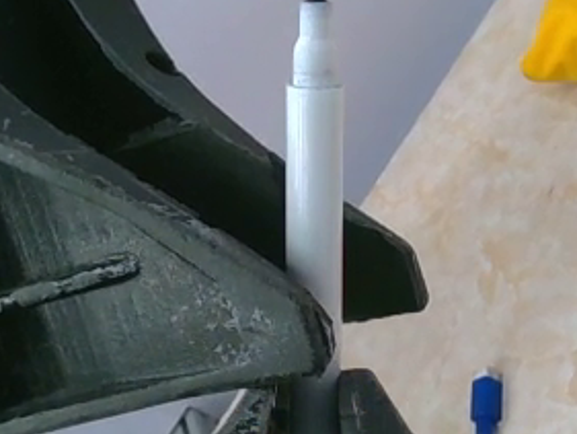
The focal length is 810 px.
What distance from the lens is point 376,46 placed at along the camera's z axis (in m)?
0.703

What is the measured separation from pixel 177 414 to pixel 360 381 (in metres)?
0.651

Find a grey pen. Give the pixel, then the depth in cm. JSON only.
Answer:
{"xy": [315, 175], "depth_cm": 12.7}

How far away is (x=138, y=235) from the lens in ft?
0.436

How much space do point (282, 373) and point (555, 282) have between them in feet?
1.094

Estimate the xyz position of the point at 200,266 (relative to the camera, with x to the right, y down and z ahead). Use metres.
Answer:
(-0.014, 0.008, 0.127)

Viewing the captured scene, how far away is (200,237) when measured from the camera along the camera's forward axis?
0.127 metres

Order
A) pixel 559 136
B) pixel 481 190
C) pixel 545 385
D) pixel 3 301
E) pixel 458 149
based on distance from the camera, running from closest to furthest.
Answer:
pixel 3 301 → pixel 545 385 → pixel 559 136 → pixel 481 190 → pixel 458 149

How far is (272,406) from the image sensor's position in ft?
0.413

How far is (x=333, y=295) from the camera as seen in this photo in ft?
0.437

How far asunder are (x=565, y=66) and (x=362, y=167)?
0.278 m

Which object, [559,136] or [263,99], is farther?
[263,99]

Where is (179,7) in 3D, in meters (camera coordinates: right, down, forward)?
(-0.084, -0.164, 0.657)

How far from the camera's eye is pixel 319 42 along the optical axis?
0.123 m

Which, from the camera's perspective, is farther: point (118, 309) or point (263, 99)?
point (263, 99)

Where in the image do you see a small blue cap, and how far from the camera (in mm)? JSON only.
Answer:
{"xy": [485, 406], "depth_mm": 405}

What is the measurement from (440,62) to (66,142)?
0.619m

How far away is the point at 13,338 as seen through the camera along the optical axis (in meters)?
0.154

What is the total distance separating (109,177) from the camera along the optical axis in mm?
134
